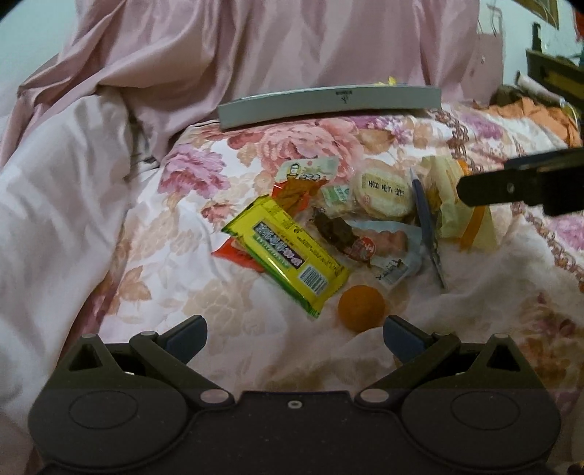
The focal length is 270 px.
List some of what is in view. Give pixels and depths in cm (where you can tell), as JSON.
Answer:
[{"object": "yellow bar", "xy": [288, 252], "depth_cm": 23.2}, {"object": "round rice cracker pack", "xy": [383, 192], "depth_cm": 28.3}, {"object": "floral bedspread", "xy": [153, 278], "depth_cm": 25.9}, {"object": "grey tray", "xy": [329, 104], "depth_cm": 34.5}, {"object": "small orange ball", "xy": [360, 308], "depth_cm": 20.4}, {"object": "rumpled white duvet", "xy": [47, 205]}]

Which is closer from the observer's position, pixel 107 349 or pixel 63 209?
pixel 107 349

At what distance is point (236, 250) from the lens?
0.899 ft

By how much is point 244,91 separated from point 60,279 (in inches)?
21.72

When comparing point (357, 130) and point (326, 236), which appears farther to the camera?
point (357, 130)

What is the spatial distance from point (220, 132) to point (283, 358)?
336 mm

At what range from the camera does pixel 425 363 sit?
2.80 inches

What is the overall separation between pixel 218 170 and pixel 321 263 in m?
0.218

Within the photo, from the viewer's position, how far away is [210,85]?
46.7 centimetres

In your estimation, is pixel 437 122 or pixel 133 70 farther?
pixel 437 122

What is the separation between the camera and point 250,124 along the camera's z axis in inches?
14.65

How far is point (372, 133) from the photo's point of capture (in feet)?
1.173

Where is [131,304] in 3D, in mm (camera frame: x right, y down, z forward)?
(-159, 51, 230)

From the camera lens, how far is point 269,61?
522mm

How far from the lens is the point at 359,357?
0.168 metres

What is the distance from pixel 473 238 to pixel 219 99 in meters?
0.510

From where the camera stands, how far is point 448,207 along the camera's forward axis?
0.781ft

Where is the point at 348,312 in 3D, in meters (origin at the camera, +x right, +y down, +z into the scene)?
(0.042, 0.047, 0.206)
